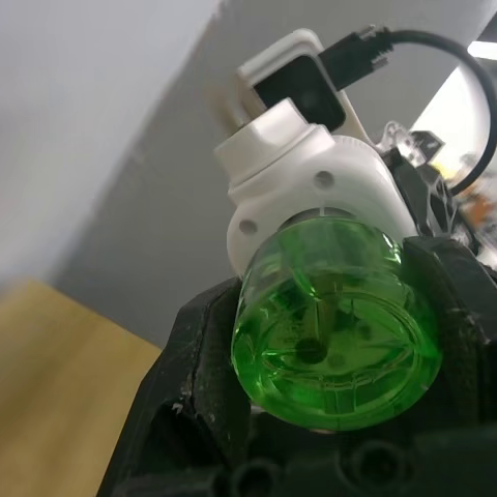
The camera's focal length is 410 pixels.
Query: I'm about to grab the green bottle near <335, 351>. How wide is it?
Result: about 40 mm
